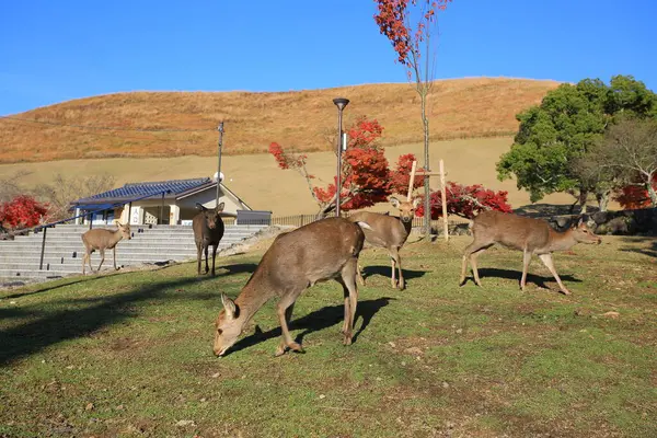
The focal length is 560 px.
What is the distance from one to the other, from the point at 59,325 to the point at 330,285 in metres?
5.88

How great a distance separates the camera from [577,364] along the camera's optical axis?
294 inches

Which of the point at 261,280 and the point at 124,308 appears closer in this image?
the point at 261,280

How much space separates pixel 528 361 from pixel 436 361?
122 cm

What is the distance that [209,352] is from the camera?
7922mm

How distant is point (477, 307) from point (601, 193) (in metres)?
32.1

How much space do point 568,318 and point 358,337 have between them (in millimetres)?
4047

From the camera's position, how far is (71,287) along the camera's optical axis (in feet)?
46.3

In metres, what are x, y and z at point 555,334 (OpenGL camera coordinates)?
(3.59, -1.82, -8.89)

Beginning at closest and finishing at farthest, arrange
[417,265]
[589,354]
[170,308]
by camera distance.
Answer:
1. [589,354]
2. [170,308]
3. [417,265]

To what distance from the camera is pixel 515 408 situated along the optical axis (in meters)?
6.09

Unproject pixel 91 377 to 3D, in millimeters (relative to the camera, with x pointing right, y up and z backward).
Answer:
(-2929, -1955, -6957)

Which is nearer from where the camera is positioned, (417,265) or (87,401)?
(87,401)

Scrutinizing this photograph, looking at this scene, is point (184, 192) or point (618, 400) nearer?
point (618, 400)

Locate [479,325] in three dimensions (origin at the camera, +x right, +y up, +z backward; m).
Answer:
(2.52, -1.79, -9.42)

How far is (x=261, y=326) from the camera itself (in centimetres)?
930

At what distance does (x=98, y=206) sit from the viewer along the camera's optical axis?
4312cm

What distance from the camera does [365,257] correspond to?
1912 centimetres

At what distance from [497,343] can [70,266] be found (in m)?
21.8

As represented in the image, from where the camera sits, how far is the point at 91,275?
1730cm

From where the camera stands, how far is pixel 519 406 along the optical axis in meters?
6.14

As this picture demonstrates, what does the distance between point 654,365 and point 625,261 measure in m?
10.6

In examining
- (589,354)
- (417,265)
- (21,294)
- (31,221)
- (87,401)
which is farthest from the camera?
(31,221)
